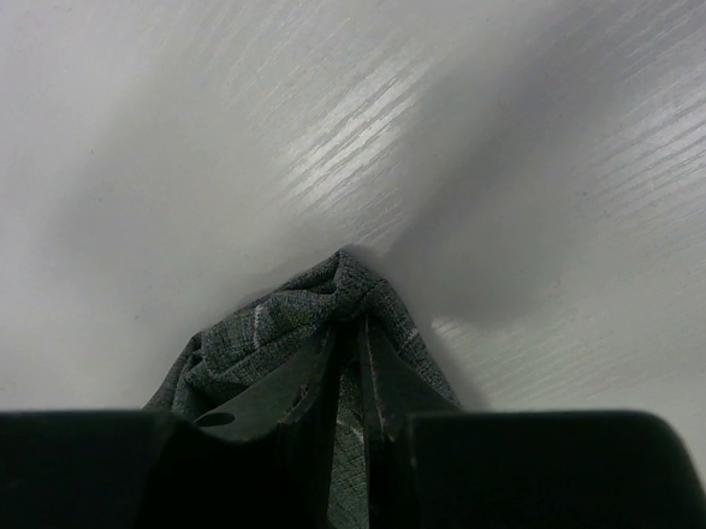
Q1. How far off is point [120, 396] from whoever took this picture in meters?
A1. About 0.214 m

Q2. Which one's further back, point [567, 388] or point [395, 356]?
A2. Point [567, 388]

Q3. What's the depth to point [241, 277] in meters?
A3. About 0.165 m

